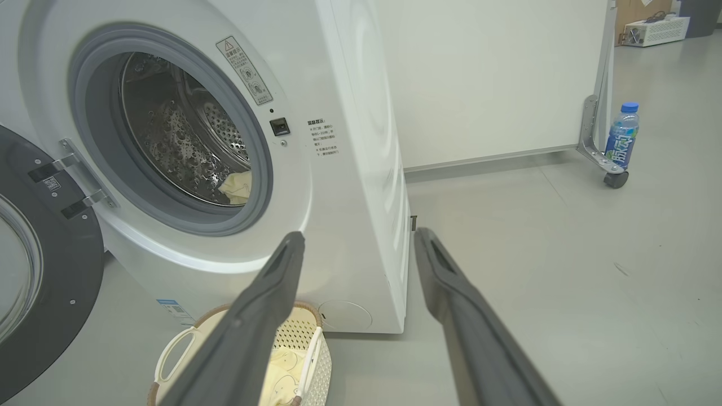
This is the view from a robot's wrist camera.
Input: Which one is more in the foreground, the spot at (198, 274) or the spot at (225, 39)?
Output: The spot at (225, 39)
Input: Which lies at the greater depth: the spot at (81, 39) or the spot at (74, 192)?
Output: The spot at (74, 192)
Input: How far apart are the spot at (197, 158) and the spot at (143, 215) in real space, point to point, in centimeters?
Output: 18.1 centimeters
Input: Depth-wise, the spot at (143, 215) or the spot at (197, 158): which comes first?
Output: The spot at (143, 215)
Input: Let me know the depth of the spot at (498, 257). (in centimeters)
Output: 69.2 centimeters
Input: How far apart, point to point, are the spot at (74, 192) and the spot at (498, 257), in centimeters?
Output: 87.3 centimeters
